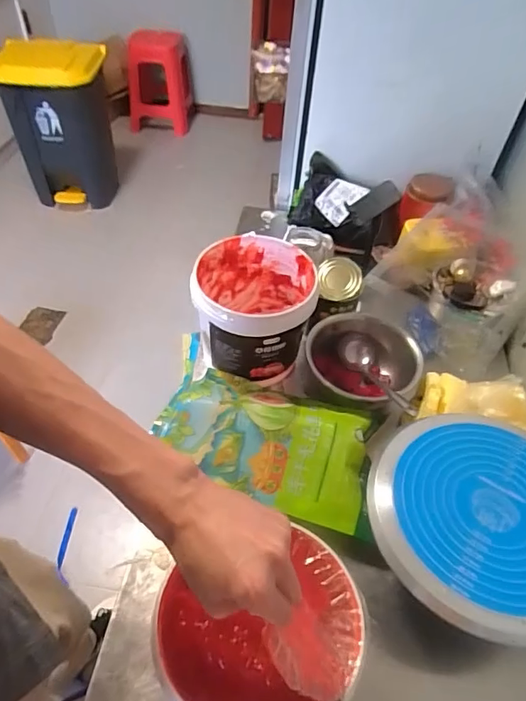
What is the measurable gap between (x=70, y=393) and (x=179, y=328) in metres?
2.181

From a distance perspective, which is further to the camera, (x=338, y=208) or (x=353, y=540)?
(x=338, y=208)

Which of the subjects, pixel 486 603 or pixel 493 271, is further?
pixel 493 271

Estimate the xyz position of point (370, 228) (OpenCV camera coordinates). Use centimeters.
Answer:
(24.4, -26.8, 111.9)

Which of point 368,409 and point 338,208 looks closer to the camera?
point 368,409

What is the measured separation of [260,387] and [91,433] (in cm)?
51.3

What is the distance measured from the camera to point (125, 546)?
58.79 inches

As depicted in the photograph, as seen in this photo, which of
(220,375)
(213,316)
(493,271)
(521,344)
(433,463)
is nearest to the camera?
(433,463)

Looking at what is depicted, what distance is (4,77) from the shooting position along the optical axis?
212.5 centimetres

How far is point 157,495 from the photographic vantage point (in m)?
0.335

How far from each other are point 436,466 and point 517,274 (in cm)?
54.8

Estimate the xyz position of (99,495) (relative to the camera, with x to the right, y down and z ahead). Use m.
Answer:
(-0.547, 0.499, 1.558)

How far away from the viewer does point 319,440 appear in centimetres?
70.3

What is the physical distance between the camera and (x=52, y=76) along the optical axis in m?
2.085

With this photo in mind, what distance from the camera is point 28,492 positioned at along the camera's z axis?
4.959 feet

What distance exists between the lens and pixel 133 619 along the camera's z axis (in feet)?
1.945

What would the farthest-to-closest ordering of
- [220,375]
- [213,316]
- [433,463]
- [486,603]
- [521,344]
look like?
[521,344] → [220,375] → [213,316] → [433,463] → [486,603]

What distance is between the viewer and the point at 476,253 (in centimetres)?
104.4

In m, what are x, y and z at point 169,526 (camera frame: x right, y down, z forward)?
(-0.067, 0.129, 0.332)

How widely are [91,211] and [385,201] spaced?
2030 millimetres

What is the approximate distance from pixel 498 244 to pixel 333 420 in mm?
583

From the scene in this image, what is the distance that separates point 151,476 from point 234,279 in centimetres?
61.2

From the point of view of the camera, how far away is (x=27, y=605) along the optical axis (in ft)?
1.574
